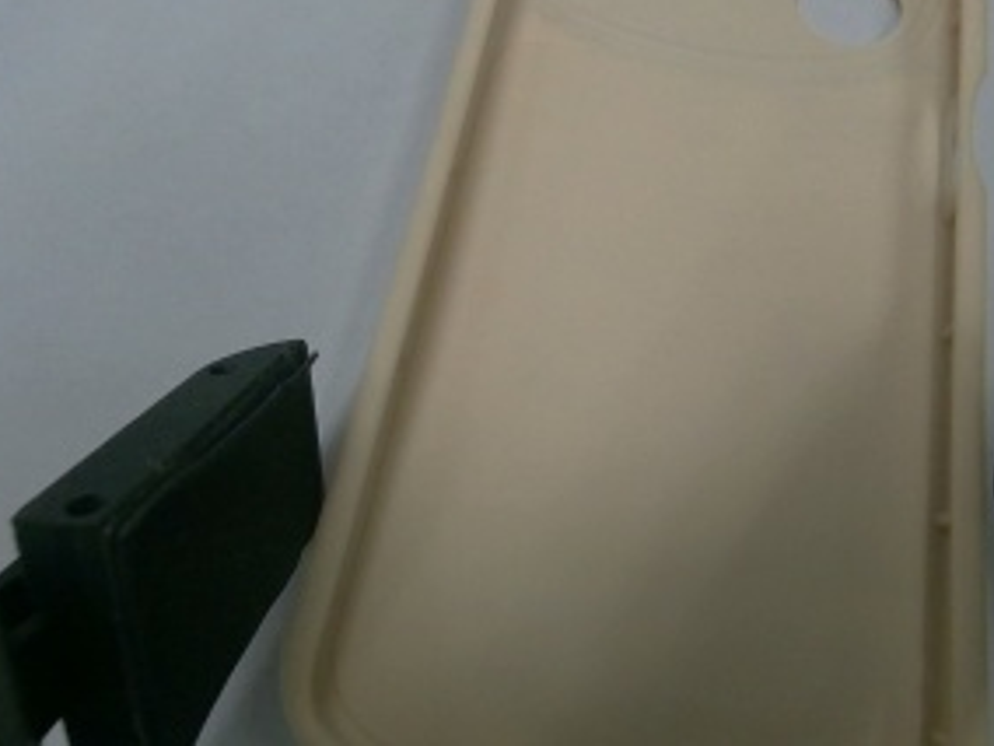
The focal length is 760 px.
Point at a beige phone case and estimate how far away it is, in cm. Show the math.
Pixel: (645, 555)
Edge pixels: (383, 325), (981, 325)
Size in the image = 981 - 383 = 598 px
Real size: about 7.8 cm
Distance from the camera = focal length * real size / size in the image = 760 * 7.8 / 598 = 9.9 cm
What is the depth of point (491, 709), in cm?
8.5
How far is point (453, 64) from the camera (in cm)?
12.8
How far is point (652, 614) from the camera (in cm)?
8.9
